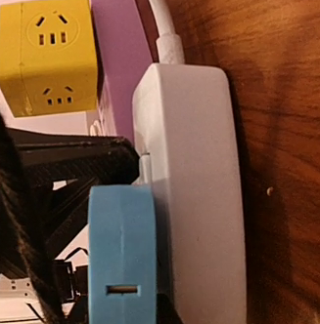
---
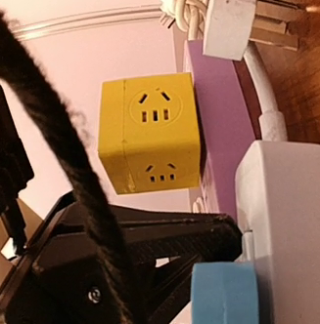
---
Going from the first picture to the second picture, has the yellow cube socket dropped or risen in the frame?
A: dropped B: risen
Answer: A
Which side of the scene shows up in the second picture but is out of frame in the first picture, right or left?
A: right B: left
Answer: B
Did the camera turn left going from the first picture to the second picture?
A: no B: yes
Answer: B
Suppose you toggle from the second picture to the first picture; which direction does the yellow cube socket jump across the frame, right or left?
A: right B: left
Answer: B
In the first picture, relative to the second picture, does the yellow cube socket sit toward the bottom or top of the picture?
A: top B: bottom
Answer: A
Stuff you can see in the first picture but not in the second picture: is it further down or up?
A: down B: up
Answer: A
